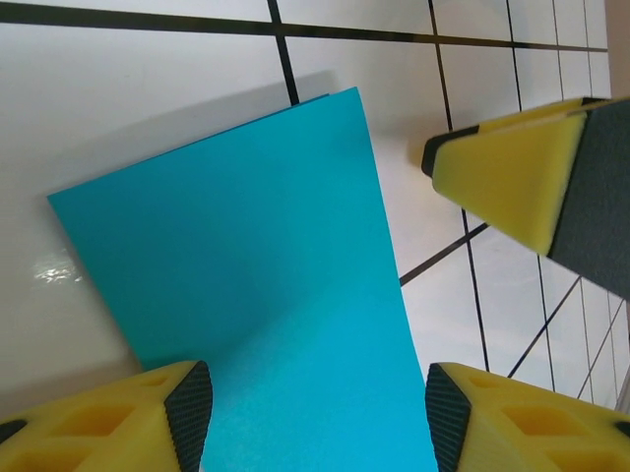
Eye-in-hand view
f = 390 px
From where this photo was taken, how far away is the spot at pixel [390, 210] in m? Number only. 0.160
How far away from the viewer does the spot at pixel [98, 421] sit in m? Number only. 0.070
Work out how far the spot at pixel [175, 278] is from the camera's viewpoint. [m] Number only. 0.097
please estimate depth for the spot at pixel [249, 42]
[m] Number only. 0.114
More than 0.3 metres between the camera and the spot at pixel [436, 307]? No
How far is the spot at pixel [514, 105] from me, looking through this camera in m? Number only. 0.251
Camera distance of the spot at pixel [525, 86] in m? Number only. 0.265
